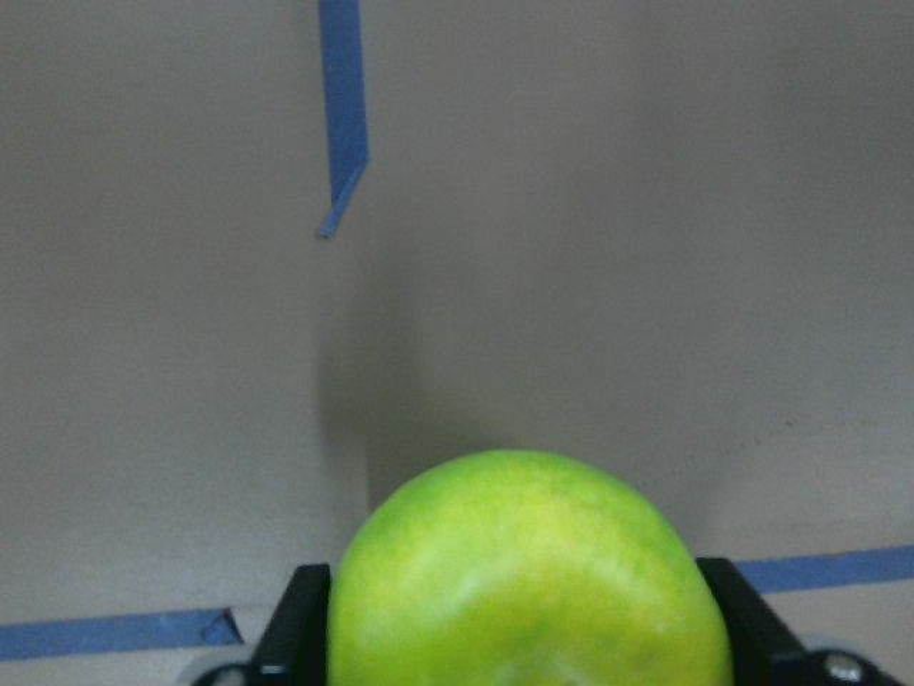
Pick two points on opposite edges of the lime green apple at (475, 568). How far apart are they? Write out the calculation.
Physical span ≈ 7.2 cm
Endpoints: (337, 568), (696, 568)
Apparent span = 696 − 337 = 359 px
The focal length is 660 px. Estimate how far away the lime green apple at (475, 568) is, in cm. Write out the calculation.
Distance = focal length × physical span / apparent span = 660 × 7.2 / 359 = 13.2 cm
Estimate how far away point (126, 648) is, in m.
0.176
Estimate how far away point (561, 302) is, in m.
0.175
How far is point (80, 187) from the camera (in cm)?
16.6
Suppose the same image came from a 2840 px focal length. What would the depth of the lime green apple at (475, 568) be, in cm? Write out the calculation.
Distance = focal length × physical span / apparent span = 2840 × 7.2 / 359 = 57.0 cm
